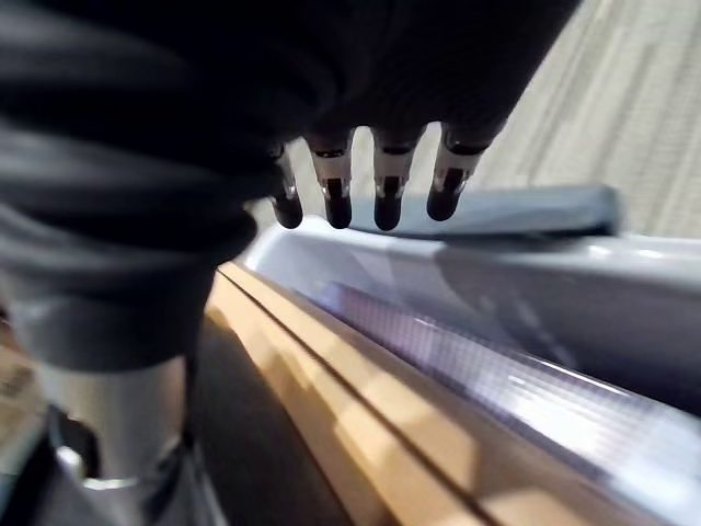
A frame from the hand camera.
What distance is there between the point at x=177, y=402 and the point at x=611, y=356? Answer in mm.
They're about 187 mm apart.
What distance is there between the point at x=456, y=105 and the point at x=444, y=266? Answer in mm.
They're about 117 mm apart.
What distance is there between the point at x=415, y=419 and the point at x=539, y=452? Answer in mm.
They're about 38 mm apart.
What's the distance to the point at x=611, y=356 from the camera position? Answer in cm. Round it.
Maybe 16 cm.
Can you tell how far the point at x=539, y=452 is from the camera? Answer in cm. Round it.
About 10 cm from the camera.
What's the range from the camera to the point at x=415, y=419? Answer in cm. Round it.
That's 10 cm.
